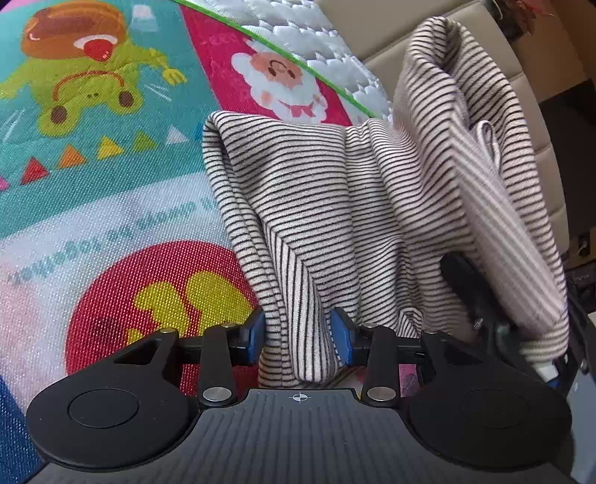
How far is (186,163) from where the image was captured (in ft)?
0.50

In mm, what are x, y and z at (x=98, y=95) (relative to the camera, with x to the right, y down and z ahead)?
(-118, -89, 113)

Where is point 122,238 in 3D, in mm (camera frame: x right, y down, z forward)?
(-84, -4, 114)

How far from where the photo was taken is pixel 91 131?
109 mm

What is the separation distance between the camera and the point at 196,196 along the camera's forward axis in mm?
150

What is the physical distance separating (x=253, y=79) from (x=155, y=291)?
198mm

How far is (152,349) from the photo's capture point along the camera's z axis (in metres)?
0.08

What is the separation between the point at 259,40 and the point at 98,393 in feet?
1.06

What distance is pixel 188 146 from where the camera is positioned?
0.15 meters

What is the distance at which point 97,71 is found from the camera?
0.369 ft

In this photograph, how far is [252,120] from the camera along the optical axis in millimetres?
144

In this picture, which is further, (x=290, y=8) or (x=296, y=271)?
(x=290, y=8)

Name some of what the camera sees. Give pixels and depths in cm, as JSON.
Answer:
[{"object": "play mat", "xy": [112, 208], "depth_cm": 11.3}]

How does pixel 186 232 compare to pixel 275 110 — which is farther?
pixel 275 110

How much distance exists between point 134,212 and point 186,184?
3.7 cm

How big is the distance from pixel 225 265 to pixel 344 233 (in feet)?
0.22

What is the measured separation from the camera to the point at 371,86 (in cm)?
45.4

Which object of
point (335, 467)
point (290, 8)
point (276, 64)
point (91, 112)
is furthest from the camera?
point (290, 8)
